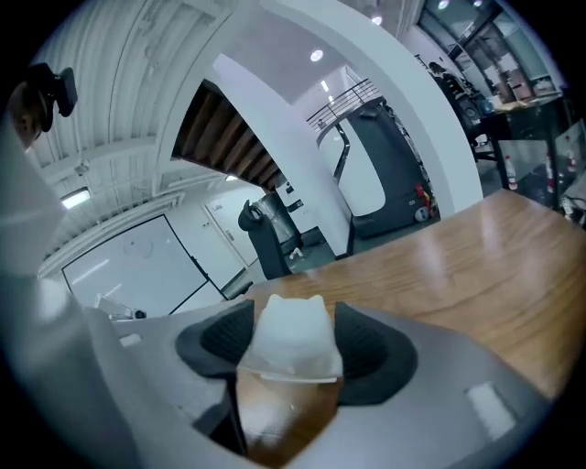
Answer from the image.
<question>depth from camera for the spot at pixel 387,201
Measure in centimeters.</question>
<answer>96.3</answer>
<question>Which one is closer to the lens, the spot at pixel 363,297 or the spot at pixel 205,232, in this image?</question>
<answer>spot at pixel 363,297</answer>
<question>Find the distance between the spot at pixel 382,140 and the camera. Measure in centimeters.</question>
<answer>79.8</answer>
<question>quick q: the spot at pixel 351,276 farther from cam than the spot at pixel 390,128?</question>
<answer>nope</answer>
